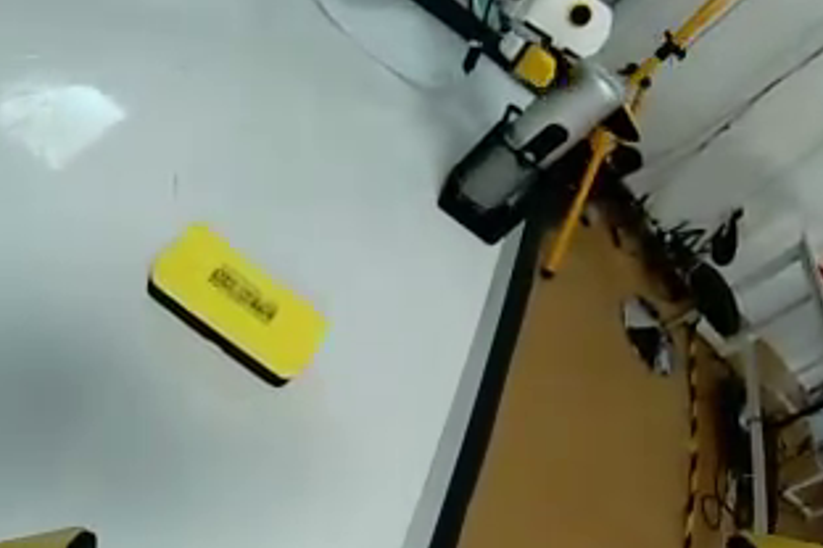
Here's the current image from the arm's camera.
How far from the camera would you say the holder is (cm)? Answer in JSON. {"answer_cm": 48.6}
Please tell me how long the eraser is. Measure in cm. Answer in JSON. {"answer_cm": 11.2}
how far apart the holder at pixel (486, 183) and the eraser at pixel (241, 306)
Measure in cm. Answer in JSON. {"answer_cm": 26.1}
